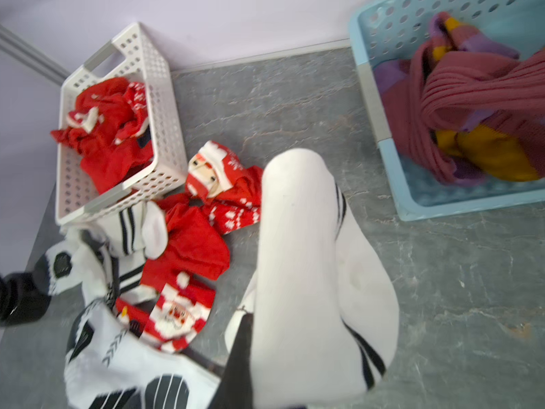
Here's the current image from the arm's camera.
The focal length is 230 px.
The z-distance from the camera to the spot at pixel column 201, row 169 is 32 centimeters.
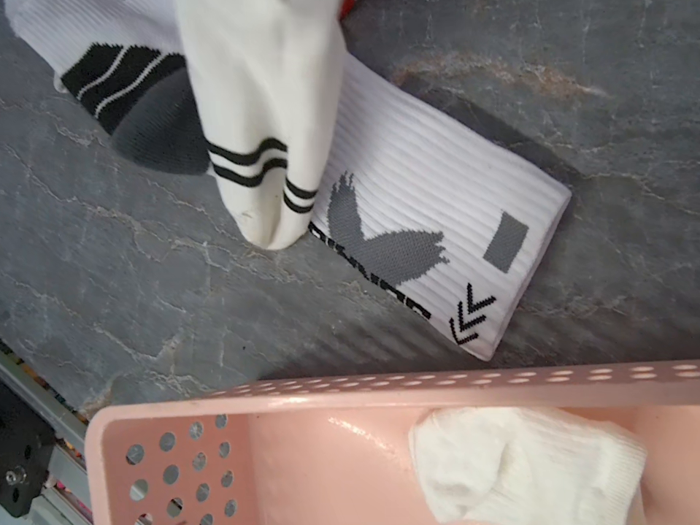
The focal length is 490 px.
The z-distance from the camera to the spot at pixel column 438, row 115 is 23 centimeters.
